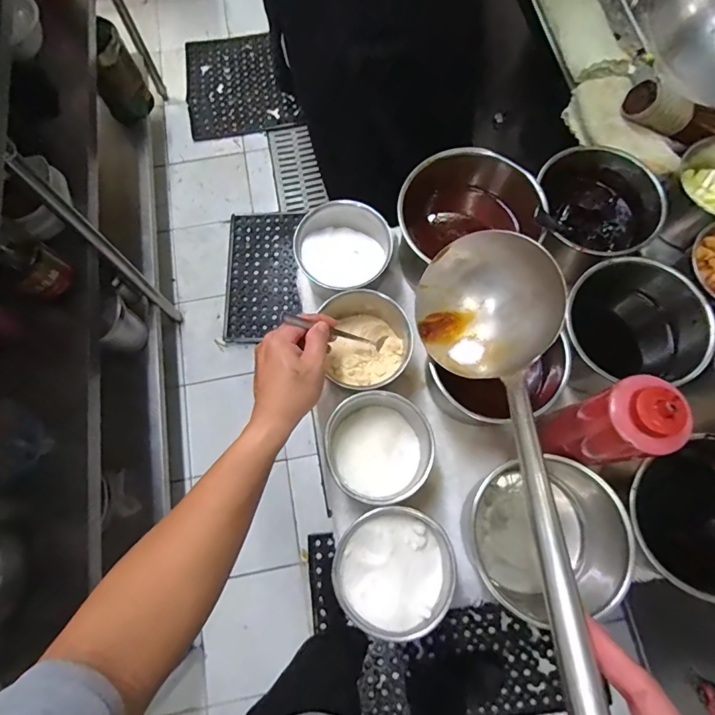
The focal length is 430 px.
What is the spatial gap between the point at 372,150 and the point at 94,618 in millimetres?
737

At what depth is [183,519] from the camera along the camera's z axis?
0.366 meters

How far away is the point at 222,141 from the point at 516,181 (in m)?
1.285

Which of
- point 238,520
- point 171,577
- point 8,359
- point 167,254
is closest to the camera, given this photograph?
point 171,577

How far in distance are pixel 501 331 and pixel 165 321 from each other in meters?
1.051

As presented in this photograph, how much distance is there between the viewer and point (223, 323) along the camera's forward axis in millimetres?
1331

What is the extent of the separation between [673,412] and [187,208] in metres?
1.448

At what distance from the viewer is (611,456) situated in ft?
1.319

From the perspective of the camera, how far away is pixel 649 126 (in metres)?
0.542

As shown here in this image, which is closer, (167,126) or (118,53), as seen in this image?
(118,53)

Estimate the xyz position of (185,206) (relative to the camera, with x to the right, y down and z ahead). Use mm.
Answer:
(-569, -498, 1408)

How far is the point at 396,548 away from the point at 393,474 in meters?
0.078

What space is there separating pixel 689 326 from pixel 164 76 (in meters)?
1.723

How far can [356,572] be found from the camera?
0.437m

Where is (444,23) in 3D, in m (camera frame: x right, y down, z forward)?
(0.129, -0.492, 0.628)

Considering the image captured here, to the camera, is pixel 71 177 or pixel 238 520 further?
pixel 71 177

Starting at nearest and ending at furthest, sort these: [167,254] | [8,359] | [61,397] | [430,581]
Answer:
1. [430,581]
2. [8,359]
3. [61,397]
4. [167,254]

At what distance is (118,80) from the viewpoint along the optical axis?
1161mm

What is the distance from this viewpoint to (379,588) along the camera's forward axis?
0.427m

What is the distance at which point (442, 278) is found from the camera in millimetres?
424

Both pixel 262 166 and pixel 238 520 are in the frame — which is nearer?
pixel 238 520

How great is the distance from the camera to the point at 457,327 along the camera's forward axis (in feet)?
1.463

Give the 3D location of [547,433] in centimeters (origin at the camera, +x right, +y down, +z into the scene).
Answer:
(19.9, 8.0, 44.7)
